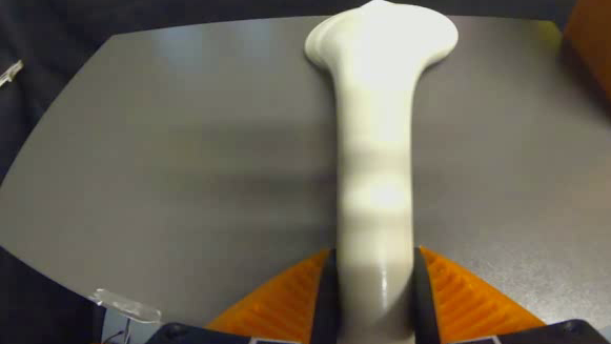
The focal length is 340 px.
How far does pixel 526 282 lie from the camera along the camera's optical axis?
14.0cm

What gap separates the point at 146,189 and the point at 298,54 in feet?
0.56

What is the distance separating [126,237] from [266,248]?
0.10 meters

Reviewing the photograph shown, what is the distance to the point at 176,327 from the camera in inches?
3.37

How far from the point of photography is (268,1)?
619 millimetres

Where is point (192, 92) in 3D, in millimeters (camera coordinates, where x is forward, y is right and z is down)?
(264, -94, -70)

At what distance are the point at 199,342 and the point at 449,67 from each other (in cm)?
24.9

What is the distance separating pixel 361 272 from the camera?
0.433ft

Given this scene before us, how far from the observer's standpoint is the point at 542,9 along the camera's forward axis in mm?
568

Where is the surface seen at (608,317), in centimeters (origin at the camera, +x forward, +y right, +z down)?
(11.2, 14.7, 10.1)

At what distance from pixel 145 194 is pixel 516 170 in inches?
9.21

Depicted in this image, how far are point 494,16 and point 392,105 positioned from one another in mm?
669

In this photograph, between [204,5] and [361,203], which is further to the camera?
[204,5]

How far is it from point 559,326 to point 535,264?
94 millimetres

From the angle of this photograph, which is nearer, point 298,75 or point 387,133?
point 387,133

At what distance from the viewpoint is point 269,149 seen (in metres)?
0.22

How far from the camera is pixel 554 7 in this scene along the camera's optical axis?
55.4 cm

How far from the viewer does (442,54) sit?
0.23 meters

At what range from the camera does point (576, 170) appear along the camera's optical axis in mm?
163

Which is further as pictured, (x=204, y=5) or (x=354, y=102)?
(x=204, y=5)

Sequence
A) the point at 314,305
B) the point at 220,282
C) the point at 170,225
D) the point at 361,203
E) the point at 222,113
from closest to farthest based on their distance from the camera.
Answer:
the point at 314,305
the point at 361,203
the point at 220,282
the point at 170,225
the point at 222,113

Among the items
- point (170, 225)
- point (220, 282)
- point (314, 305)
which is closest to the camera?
point (314, 305)

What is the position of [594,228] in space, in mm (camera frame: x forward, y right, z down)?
(142, 156, 47)
